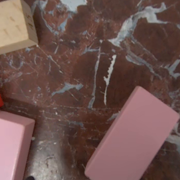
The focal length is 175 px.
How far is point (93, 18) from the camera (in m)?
0.12
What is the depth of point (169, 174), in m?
0.12
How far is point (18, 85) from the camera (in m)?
0.12
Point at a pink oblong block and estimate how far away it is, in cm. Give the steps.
Position in the image: (132, 140)
Edges: (108, 129), (153, 158)
Size in pixels = √((153 - 108)² + (158 - 129)²) = 54 px
Actual size ≈ 3.1 cm
Depth = focal length · actual size / size in pixels = 175 · 3.1 / 54 = 10.0 cm
